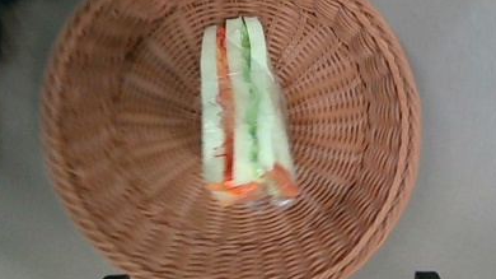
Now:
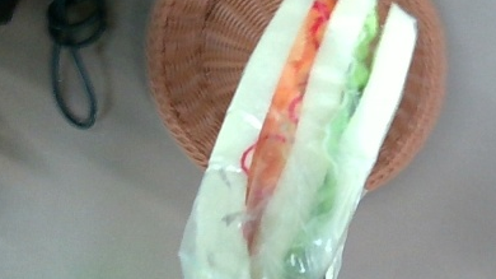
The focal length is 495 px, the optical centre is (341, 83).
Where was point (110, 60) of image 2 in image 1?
[0, 101]
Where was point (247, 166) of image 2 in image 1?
moved
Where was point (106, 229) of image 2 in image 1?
out of view
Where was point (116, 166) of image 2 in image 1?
out of view
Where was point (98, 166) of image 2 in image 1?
out of view
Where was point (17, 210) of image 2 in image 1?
out of view
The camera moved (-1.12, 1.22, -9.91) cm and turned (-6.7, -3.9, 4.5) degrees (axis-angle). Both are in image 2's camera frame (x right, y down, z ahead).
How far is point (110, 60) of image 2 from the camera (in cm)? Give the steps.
Match in image 1: (0, 101)
Lens distortion: small
With the camera's turn undone = (0, 101) rotated by (6.7, 3.9, -4.5) degrees = (48, 68)
Shift in x = 48 − 110 = -62 px
Pixels from centre = 48 − 341 = -293 px
Depth = (focal length × move right − pixels from centre × move ahead) / shift = (495 × (-1.12) − (-293) × (-9.91)) / (-62) = (-554.4 − 2903.63) / (-62) = -3458.03 / (-62) = 55.8 cm
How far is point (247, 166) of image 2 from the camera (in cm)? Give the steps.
Match in image 1: it moved, so can't triangulate
Estimated depth ≈ 12.4 cm
